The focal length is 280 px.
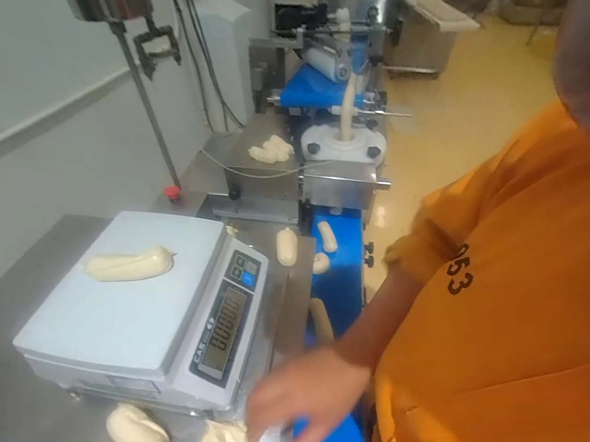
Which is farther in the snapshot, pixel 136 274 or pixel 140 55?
pixel 140 55

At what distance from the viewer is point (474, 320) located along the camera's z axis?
19.6cm

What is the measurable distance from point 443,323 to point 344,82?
0.93 metres

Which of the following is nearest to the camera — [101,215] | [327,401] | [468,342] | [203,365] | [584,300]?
[584,300]

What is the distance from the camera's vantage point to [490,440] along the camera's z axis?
16.5 cm

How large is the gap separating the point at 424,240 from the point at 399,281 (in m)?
0.07

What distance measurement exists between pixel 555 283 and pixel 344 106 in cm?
78.8

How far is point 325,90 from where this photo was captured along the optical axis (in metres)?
0.97

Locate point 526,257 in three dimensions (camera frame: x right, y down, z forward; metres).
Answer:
(0.153, 0.024, 0.188)

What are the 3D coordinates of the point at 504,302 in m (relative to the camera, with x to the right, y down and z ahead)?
(0.135, 0.052, 0.183)

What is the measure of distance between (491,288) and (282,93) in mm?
924

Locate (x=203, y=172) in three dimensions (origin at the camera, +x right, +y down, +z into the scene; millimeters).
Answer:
(-350, -186, 1080)

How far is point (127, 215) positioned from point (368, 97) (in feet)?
2.57

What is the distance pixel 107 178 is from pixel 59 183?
138 millimetres

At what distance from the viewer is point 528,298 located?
0.17 meters

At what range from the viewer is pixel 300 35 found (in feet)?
3.70

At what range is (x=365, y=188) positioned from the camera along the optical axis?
2.807 feet

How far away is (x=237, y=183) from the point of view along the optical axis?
879mm

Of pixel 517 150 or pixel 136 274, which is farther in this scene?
pixel 136 274

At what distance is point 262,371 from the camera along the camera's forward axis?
434 mm

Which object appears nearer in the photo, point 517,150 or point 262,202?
point 517,150

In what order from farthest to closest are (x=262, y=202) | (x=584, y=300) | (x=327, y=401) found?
1. (x=262, y=202)
2. (x=327, y=401)
3. (x=584, y=300)

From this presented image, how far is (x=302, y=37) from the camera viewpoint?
3.763ft
